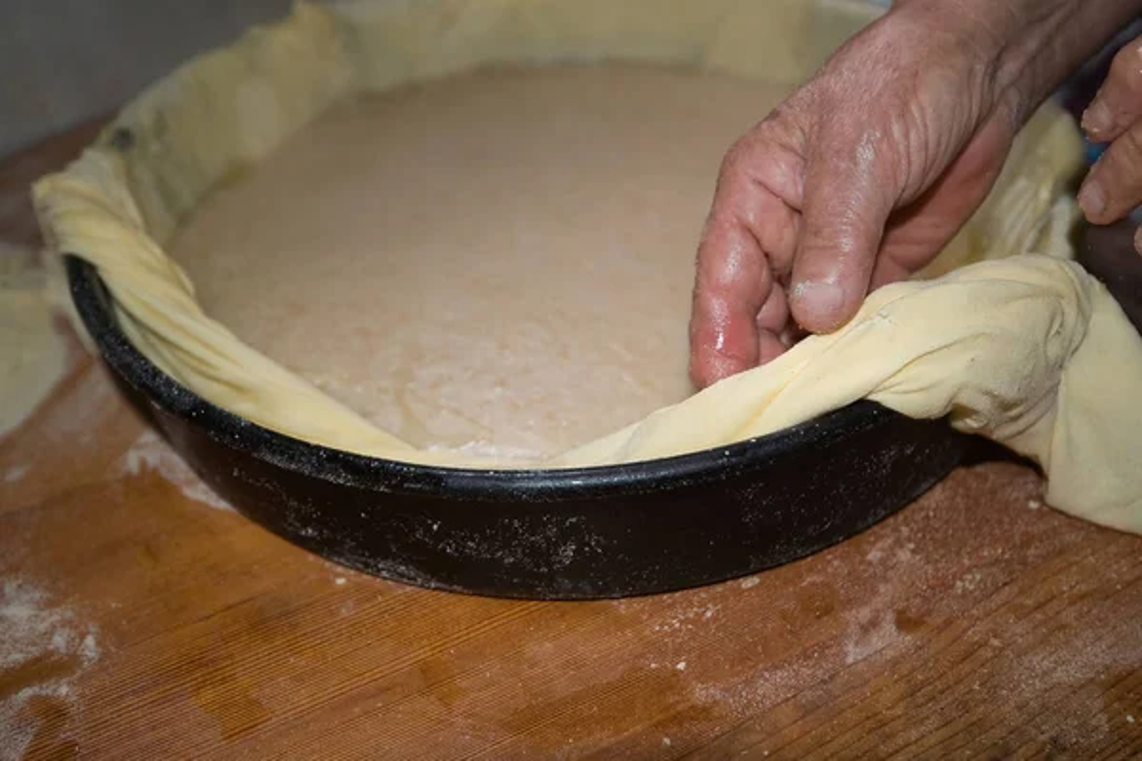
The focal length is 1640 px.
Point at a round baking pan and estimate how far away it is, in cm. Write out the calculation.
Location: (539, 508)
Opposite edges: (120, 387), (958, 463)
Apparent span = √((958 − 120)² + (463 − 387)²) = 841 px
Real span ≈ 29.0 cm
Depth = focal length × real span ÷ apparent span = 1640 × 29.0 ÷ 841 = 56.6 cm
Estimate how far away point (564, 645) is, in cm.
58.6
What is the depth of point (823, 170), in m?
0.566
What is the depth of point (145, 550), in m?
0.641
